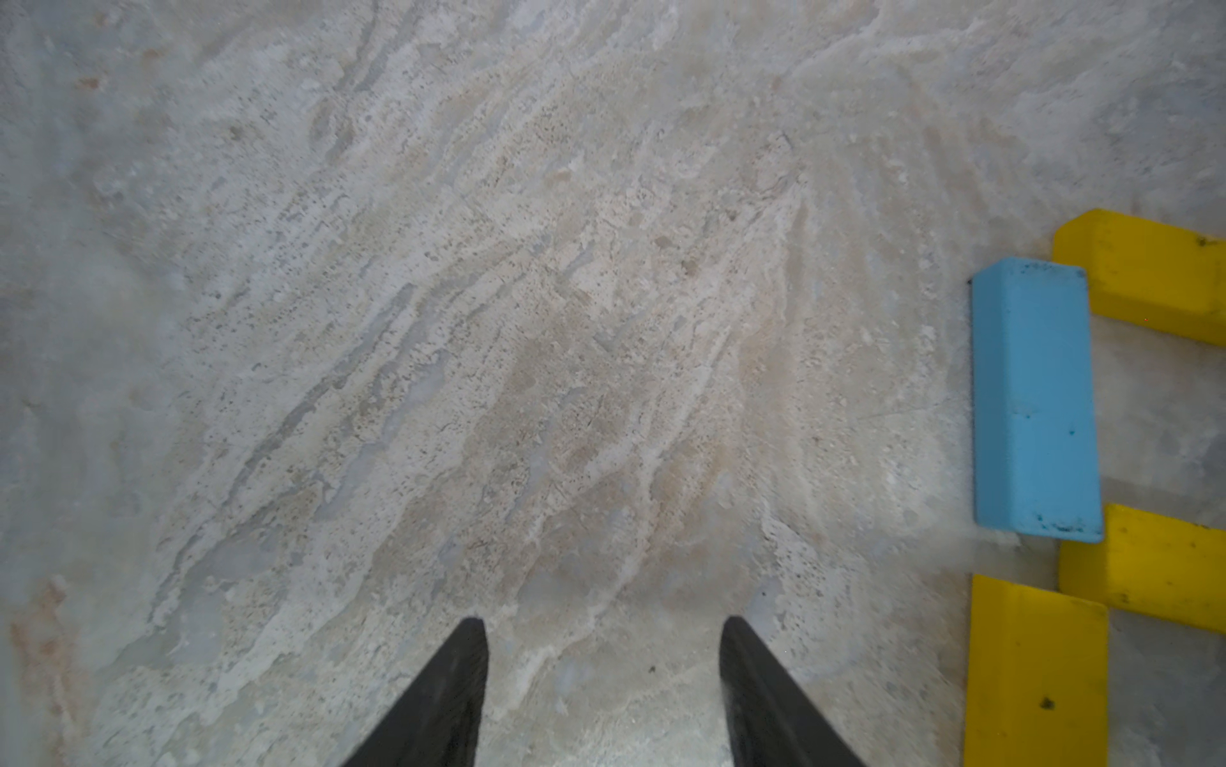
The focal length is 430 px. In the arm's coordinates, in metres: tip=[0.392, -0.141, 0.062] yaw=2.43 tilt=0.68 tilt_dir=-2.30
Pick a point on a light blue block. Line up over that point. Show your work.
Light blue block: at (1036, 449)
Where the gripper would land: (603, 585)
Error right in the image ≈ 0.141 m
Error up in the image ≈ 0.041 m
Image right, in the arm's axes = (cos(yaw), sin(yaw)) = (cos(2.43), sin(2.43)) = (-0.757, 0.653)
Image up, in the arm's axes = (-sin(yaw), cos(yaw)) = (-0.653, -0.757)
Move = error right * image right + error up * image up = 0.141 * (-0.757, 0.653) + 0.041 * (-0.653, -0.757) = (-0.134, 0.061) m
Goal = tip + move = (0.392, -0.141) + (-0.134, 0.061) = (0.258, -0.080) m
Distance to move = sqrt((-0.134)^2 + 0.061^2) = 0.147 m
Lined up already (within 0.02 m)? 0.147 >= 0.02, so no
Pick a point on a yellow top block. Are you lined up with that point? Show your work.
Yellow top block: at (1036, 680)
Where the gripper would land: (603, 585)
Error right in the image ≈ 0.129 m
Error up in the image ≈ -0.022 m
Image right, in the arm's axes = (cos(yaw), sin(yaw)) = (cos(2.43), sin(2.43)) = (-0.757, 0.653)
Image up, in the arm's axes = (-sin(yaw), cos(yaw)) = (-0.653, -0.757)
Move = error right * image right + error up * image up = 0.129 * (-0.757, 0.653) + (-0.022) * (-0.653, -0.757) = (-0.083, 0.101) m
Goal = tip + move = (0.392, -0.141) + (-0.083, 0.101) = (0.309, -0.040) m
Distance to move = sqrt((-0.083)^2 + 0.101^2) = 0.131 m
Lined up (within 0.02 m)? 0.131 >= 0.02, so no
